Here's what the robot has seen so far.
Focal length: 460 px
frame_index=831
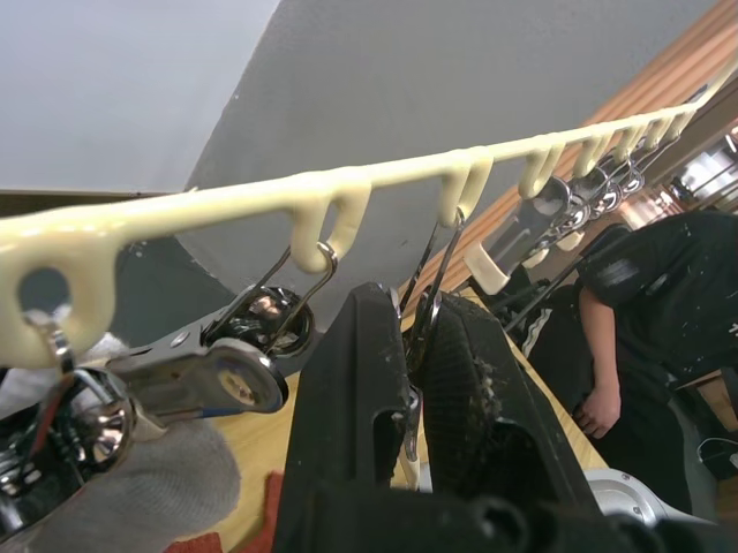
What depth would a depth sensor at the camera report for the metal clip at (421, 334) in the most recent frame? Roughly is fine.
Around 9 centimeters.
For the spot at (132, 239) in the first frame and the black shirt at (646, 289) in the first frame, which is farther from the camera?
The black shirt at (646, 289) in the first frame.
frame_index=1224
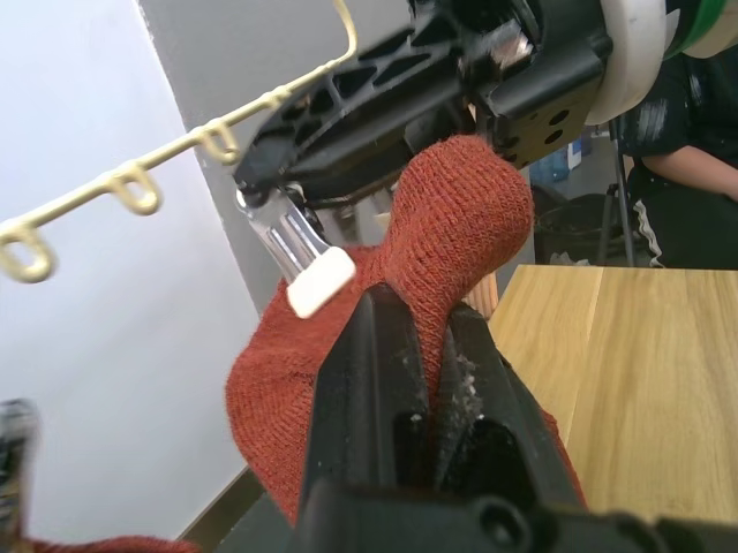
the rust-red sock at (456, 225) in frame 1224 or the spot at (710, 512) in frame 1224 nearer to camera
The rust-red sock at (456, 225) in frame 1224.
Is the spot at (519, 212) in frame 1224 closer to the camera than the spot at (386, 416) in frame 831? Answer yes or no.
No.
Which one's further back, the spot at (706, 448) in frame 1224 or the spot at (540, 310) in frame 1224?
The spot at (540, 310) in frame 1224.
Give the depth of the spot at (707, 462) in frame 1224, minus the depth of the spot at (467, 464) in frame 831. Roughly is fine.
23 centimeters.
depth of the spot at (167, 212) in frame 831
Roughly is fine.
Around 7 centimeters.
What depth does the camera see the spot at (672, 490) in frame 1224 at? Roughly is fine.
Around 29 centimeters.
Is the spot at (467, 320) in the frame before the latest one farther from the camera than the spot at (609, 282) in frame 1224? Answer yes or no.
No.
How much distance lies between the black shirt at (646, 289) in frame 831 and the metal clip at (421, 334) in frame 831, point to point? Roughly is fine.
Around 105 centimeters.
